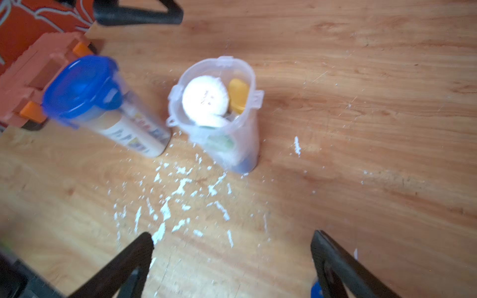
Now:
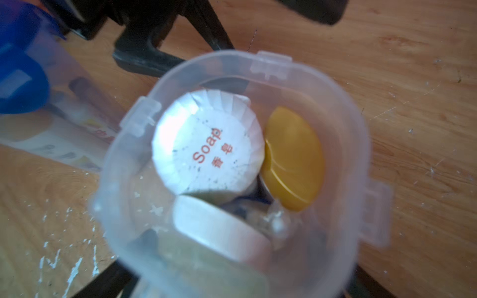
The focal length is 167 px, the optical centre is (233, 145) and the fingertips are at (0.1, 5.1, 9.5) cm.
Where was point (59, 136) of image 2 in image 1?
[125, 124]
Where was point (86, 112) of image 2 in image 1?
[134, 110]
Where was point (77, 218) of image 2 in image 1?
[131, 186]
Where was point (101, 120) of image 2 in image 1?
[142, 114]
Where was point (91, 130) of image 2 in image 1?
[137, 121]
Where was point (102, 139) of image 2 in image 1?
[142, 127]
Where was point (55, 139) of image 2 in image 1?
[123, 126]
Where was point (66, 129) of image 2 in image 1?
[126, 120]
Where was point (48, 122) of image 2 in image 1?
[119, 116]
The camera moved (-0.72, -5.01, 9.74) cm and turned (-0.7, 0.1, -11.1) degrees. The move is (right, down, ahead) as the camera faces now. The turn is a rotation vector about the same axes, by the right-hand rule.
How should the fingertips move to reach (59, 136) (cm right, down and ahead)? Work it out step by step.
Match in image 1: (125, 124)
Lens distortion: small
Corrected for the turn = (125, 124) rotated by (0.7, -0.1, 11.1) degrees = (131, 101)
Disparity in x = 131 - 59 = 72 px
Pixels from centre = 131 - 233 = -102 px
Depth = (focal length * move right - pixels from centre * move ahead) / disparity = (167 * (-0.72) - (-102) * 9.74) / 72 = (-120.24 - (-993.48)) / 72 = 873.24 / 72 = 12.1 cm
Right of the camera = (x - centre x) * depth / focal length = (59 - 233) * 12.1 / 167 = -12.6 cm
Down from the camera = (y - centre y) * depth / focal length = (136 - 145) * 12.1 / 167 = -0.7 cm
From the fingertips = (right, down, depth) - fingertips = (-12.6, -0.7, 12.1) - (0.1, 5.1, 9.5) = (-12.7, -5.8, 2.6) cm
Between the fingers? no
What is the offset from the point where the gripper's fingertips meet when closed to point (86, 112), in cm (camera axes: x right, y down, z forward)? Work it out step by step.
Match in image 1: (134, 110)
Lens distortion: small
Corrected for the turn = (134, 110) rotated by (0.7, -0.1, 11.1) degrees = (142, 89)
Disparity in x = 142 - 86 = 56 px
Pixels from centre = 142 - 233 = -91 px
Depth = (focal length * move right - pixels from centre * move ahead) / disparity = (167 * (-0.72) - (-91) * 9.74) / 56 = (-120.24 - (-886.34)) / 56 = 766.1 / 56 = 13.7 cm
Right of the camera ~ -12.1 cm
Down from the camera ~ -2.5 cm
From the fingertips = (right, down, depth) - fingertips = (-12.1, -2.5, 13.7) - (0.1, 5.1, 9.5) = (-12.2, -7.6, 4.2) cm
Between the fingers? no
